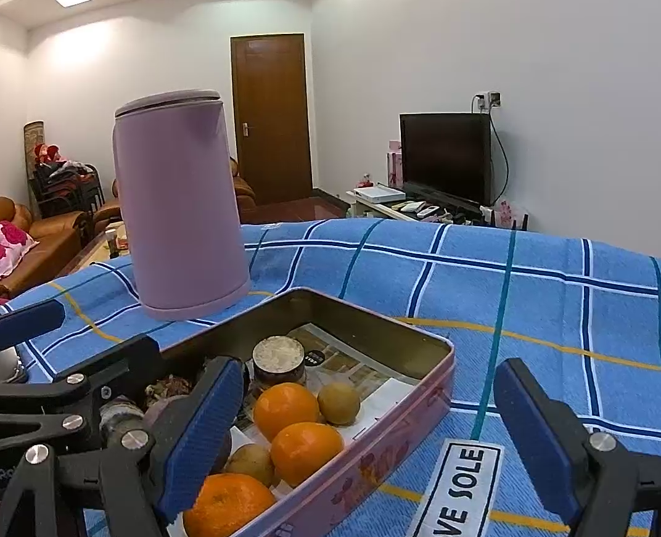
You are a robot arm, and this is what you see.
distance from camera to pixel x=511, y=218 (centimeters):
152.2
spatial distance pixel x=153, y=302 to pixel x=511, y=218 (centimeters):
153.2
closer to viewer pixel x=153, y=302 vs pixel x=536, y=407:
pixel x=536, y=407
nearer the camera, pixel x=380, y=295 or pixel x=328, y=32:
pixel x=380, y=295
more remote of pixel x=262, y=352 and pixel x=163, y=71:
pixel x=163, y=71
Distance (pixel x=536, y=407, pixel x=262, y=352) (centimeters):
19.3
